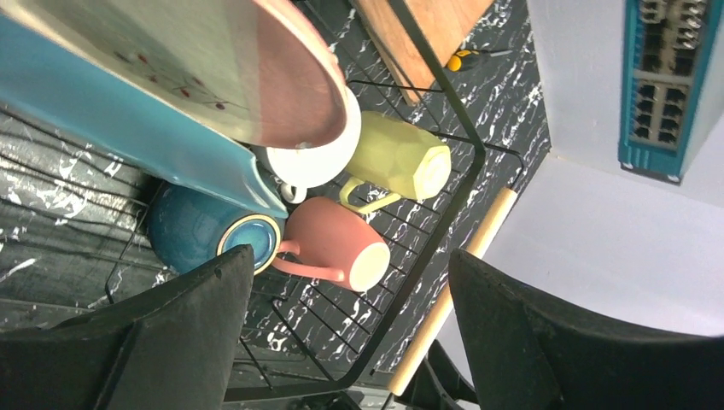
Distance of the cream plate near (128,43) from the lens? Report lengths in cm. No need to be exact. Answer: About 22 cm.
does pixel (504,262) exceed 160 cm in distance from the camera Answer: No
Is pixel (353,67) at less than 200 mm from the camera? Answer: No
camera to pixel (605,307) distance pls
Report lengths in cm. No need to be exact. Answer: About 79 cm.
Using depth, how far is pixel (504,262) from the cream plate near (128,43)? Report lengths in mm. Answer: Estimated: 914 mm.
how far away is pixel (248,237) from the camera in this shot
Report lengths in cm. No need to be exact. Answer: Depth: 31 cm.
